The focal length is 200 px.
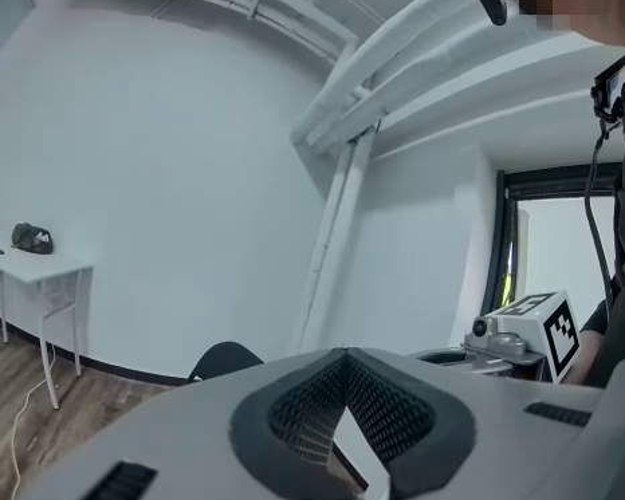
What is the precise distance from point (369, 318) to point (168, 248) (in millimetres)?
1355

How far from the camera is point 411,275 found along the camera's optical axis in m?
0.890

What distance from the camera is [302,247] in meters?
1.639

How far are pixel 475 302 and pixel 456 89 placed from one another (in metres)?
1.052

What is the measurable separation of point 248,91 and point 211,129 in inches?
17.61

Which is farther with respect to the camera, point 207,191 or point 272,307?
point 272,307

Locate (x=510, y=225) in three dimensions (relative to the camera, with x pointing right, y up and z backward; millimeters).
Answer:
(946, 124, -700)

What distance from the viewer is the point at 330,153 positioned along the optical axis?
5.566 feet

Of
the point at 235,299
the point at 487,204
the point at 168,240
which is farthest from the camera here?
the point at 235,299

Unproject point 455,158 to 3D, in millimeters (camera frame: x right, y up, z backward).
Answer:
(698, 467, -806)

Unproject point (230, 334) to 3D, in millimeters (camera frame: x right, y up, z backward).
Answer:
(-632, -628, -1437)

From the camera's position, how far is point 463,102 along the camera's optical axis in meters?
0.718

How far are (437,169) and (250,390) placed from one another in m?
1.165

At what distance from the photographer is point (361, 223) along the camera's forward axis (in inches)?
52.78

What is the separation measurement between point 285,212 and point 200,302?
2.958ft

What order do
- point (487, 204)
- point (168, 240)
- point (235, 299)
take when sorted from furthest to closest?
point (235, 299) → point (168, 240) → point (487, 204)

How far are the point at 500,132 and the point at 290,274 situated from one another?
161.5cm

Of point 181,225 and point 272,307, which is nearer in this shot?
point 181,225

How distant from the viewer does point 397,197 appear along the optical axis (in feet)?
3.638

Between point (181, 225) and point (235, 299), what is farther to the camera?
point (235, 299)

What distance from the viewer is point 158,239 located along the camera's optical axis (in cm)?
122.3

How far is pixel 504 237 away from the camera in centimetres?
71.0

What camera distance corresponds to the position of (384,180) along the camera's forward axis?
125.5 centimetres
